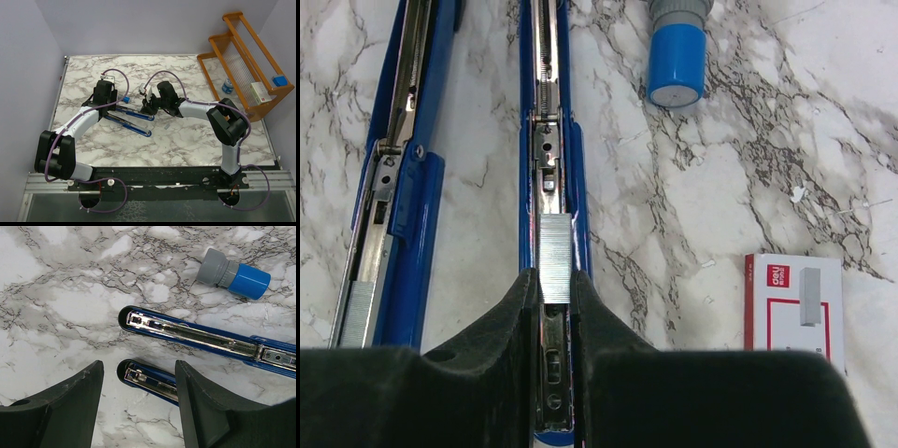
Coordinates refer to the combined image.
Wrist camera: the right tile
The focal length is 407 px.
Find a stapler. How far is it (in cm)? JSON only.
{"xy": [548, 168], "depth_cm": 18.2}
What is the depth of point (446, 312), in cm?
19.8
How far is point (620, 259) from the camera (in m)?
0.198
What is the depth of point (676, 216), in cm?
20.1
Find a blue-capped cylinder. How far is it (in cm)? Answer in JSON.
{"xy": [678, 51], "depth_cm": 18.9}
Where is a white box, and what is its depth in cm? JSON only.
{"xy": [793, 309], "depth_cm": 17.9}
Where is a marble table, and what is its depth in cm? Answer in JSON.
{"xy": [735, 187], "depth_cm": 20.2}
